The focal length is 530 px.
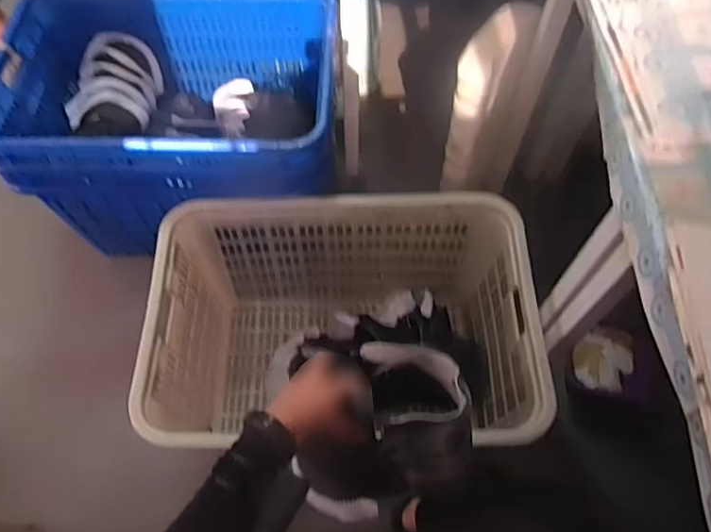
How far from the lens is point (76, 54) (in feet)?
4.558

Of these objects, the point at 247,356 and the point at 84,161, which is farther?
the point at 247,356

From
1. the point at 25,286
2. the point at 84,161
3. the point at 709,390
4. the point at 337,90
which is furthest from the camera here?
the point at 25,286

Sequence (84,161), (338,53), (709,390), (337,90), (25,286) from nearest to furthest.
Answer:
(709,390)
(84,161)
(338,53)
(337,90)
(25,286)

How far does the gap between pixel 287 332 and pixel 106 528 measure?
101.1 cm

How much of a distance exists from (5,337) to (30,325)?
0.251 ft

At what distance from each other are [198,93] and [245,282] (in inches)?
22.25

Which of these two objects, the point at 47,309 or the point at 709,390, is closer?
the point at 709,390

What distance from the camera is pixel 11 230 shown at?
166.9 cm

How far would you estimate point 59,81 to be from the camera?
4.435 feet

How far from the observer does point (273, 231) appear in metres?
1.226

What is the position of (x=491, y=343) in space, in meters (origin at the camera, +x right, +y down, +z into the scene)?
(0.311, 0.181, 1.234)

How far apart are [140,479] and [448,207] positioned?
1.465m

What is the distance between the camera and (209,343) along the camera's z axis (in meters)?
1.297

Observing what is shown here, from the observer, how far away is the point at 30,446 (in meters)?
1.635

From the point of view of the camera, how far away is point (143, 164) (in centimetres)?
110.0

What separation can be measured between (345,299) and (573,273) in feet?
2.136

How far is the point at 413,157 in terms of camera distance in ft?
6.477

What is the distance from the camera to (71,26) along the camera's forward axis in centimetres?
136.0

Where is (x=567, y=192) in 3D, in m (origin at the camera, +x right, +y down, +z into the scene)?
(0.639, -0.219, 1.659)

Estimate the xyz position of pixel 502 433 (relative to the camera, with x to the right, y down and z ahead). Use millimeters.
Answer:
(264, 303, 961)

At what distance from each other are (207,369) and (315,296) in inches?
13.36

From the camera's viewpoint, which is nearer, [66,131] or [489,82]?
[489,82]
